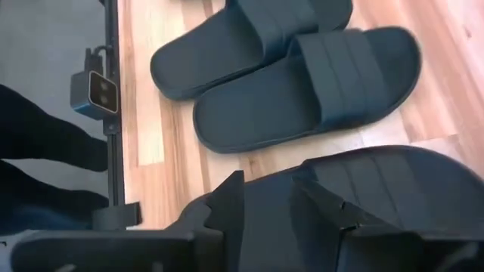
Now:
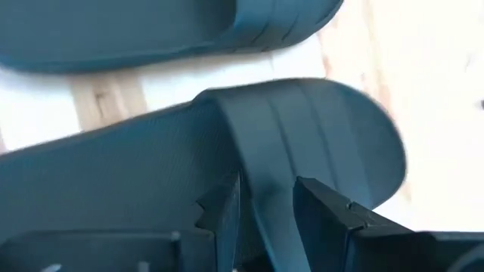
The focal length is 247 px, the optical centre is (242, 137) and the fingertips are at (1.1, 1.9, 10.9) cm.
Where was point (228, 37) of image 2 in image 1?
[320, 127]
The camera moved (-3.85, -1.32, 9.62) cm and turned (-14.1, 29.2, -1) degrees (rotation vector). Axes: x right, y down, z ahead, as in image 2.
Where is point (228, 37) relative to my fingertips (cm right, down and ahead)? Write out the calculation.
In image 1: (320, 127)
Lens distortion: small
Corrected for the turn = (320, 127) rotated by (14.1, -29.2, 1) degrees = (192, 64)
Parallax in x = 192 - 228 = -36 px
Pixels from centre = 192 - 242 = -50 px
Depth = (focal length · move right - pixels from centre · move ahead) / parallax = (247 · (-3.85) - (-50) · 9.62) / (-36) = (-950.95 - (-481)) / (-36) = -469.95 / (-36) = 13.1 cm
Right of the camera = (x - centre x) · depth / focal length = (228 - 242) · 13.1 / 247 = -0.7 cm
Down from the camera = (y - centre y) · depth / focal length = (37 - 137) · 13.1 / 247 = -5.3 cm
From the fingertips = (right, down, depth) - fingertips = (-0.7, -5.3, 13.1) - (1.1, 1.9, 10.9) = (-1.8, -7.2, 2.2) cm
Between the fingers? no
